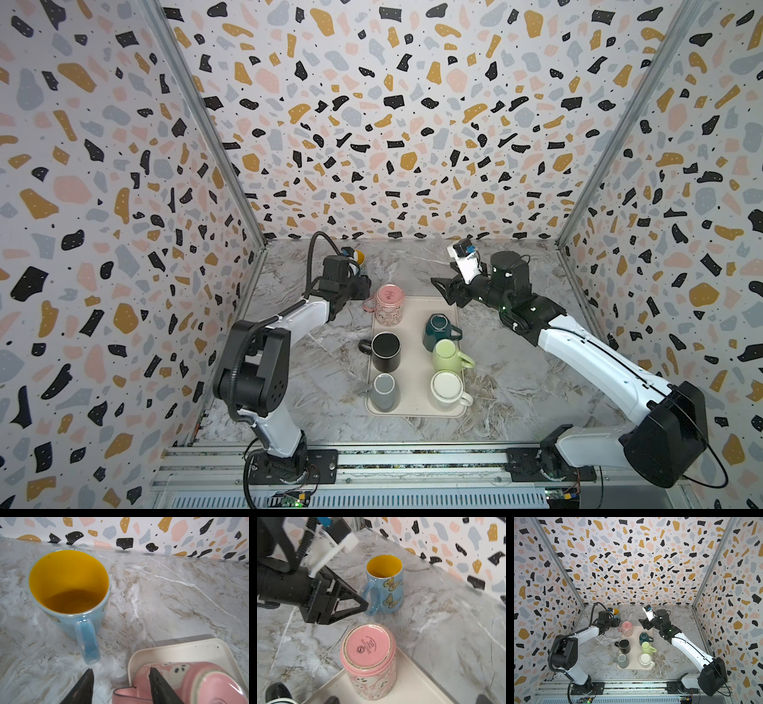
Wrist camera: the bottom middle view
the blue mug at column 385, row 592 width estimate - 8 centimetres
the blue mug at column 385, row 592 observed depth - 43 centimetres
